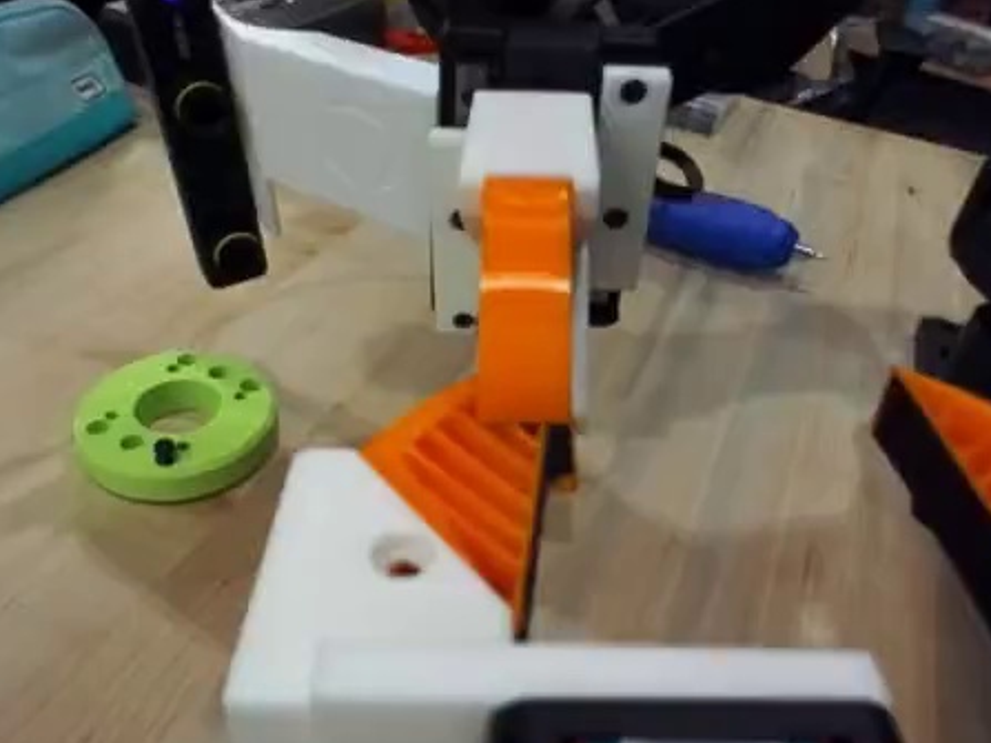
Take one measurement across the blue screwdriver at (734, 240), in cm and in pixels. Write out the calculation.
True span ≈ 4.7 cm
Edges: (727, 270), (744, 203)
Span in the image = √((744 - 727)² + (270 - 203)²) = 69 px
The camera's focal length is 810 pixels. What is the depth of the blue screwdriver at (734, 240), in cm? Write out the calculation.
Depth = focal length × true span / span in the image = 810 × 4.7 / 69 = 55.2 cm
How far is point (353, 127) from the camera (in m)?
0.268
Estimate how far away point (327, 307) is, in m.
0.488
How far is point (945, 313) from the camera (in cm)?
56.8
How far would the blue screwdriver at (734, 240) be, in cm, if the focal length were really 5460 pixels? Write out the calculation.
Depth = focal length × true span / span in the image = 5460 × 4.7 / 69 = 371.9 cm
